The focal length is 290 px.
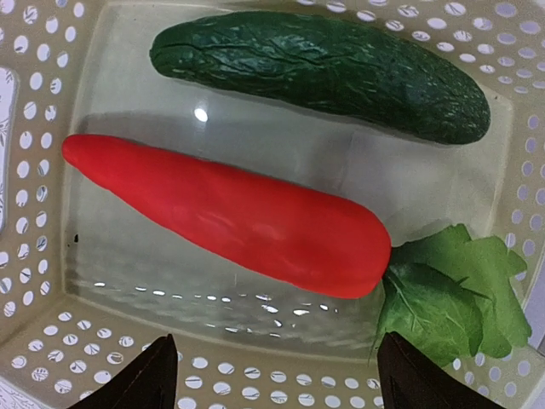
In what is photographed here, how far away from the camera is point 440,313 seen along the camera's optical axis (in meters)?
0.114

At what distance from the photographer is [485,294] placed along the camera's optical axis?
11.9 centimetres

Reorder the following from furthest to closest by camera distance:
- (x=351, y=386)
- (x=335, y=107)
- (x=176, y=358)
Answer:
1. (x=351, y=386)
2. (x=335, y=107)
3. (x=176, y=358)

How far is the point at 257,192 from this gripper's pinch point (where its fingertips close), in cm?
6.1

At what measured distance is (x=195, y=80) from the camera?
0.398 feet

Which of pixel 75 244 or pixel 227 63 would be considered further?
pixel 75 244

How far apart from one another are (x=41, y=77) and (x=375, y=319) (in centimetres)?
23.0

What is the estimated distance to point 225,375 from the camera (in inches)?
5.34

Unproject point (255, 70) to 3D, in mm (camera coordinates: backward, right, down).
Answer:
(-110, -8, -54)

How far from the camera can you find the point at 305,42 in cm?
10.2

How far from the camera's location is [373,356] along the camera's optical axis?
16.5cm

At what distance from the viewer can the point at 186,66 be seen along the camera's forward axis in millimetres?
114

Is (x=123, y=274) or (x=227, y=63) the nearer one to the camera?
(x=227, y=63)

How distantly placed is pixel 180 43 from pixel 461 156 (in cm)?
16.1

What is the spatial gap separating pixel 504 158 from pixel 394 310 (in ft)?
0.402

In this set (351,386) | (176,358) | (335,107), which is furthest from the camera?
(351,386)

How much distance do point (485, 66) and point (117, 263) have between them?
239 mm

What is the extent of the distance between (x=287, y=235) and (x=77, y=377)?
4.91 inches

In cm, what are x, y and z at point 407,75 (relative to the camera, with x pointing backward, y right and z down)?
(-10.4, 5.6, -5.3)

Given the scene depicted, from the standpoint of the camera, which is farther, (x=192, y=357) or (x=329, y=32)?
(x=192, y=357)

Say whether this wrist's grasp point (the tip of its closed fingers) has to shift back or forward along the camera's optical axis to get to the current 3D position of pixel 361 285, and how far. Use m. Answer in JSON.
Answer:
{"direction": "forward", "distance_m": 0.019}

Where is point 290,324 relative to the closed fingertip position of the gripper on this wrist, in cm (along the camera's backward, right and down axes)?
(-6.6, 0.9, 1.8)

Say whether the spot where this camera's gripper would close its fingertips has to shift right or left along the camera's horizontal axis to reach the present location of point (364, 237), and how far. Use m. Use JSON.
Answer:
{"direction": "right", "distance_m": 0.035}

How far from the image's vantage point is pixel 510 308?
11.1 cm

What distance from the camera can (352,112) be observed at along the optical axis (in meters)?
0.119

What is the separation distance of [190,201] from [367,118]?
8.4 centimetres

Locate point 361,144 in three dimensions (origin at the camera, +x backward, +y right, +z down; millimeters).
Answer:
(-143, 45, -30)
